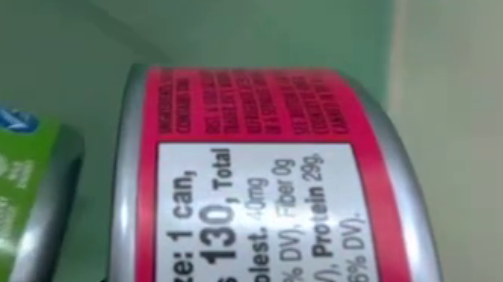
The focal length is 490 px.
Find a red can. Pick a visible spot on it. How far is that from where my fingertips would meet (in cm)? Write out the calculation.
Where the fingertips would meet: at (230, 256), depth ≈ 11.0 cm
Red can: at (280, 270), depth ≈ 5.8 cm
Forward = object depth - fingertip depth = 5.8 - 11.0 = -5.2 cm
Right of the fingertips ≈ 0.1 cm
Down from the fingertips ≈ -0.7 cm
Straight-line distance = sqrt(forward^2 + right^2 + down^2) = sqrt((-5.2)^2 + 0.1^2 + (-0.7)^2) = 5.2 cm
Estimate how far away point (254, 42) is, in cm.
15.1
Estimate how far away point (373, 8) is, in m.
0.158
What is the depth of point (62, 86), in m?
0.142
